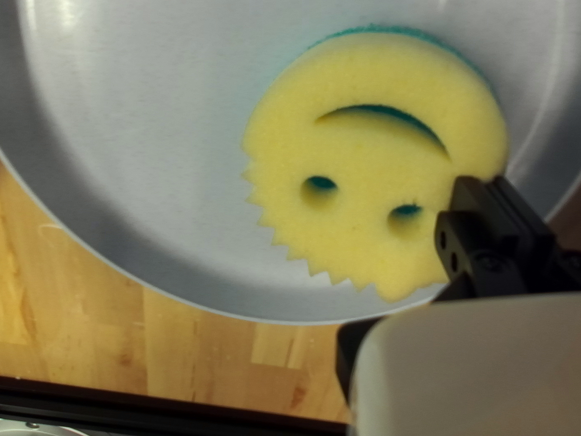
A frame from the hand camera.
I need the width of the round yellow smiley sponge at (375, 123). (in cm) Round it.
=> 8 cm
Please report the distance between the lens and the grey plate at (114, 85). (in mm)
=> 184 mm
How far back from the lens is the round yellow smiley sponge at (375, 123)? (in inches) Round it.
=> 6 in
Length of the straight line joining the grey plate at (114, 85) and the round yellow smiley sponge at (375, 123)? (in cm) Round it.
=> 11 cm
